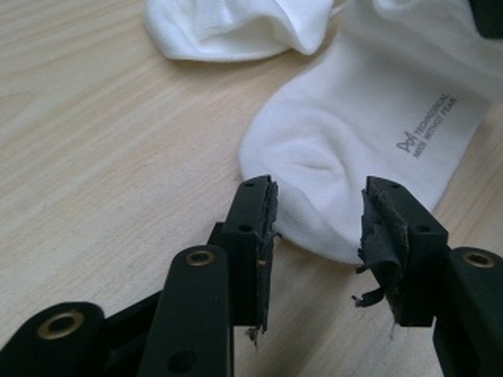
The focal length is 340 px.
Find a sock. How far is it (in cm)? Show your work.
Position in the image: (206, 30)
Edges: (148, 30), (324, 30)
Size in the image = 324 − 148 = 176 px
Actual size ≈ 8.0 cm
Depth = focal length × actual size ÷ size in the image = 340 × 8.0 ÷ 176 = 15.5 cm
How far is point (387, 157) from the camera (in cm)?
12.9
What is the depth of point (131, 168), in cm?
12.7
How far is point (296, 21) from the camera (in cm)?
16.1
